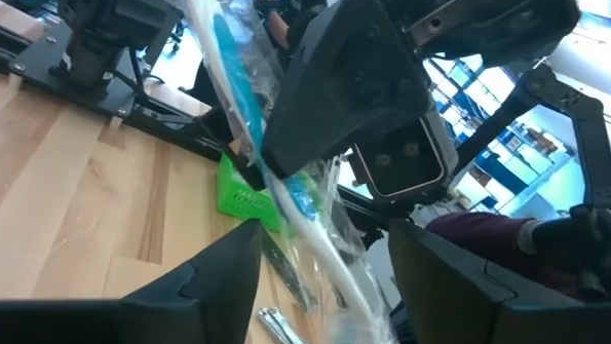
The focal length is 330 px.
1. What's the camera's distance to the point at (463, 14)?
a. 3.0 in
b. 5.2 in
b
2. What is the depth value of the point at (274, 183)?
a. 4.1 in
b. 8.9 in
a
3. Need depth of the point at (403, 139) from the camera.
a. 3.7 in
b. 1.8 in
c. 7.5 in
c
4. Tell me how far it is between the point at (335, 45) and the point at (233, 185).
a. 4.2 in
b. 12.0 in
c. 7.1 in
b
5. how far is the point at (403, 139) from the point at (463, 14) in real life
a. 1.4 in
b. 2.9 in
b
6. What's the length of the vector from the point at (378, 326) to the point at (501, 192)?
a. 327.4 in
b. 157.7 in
b
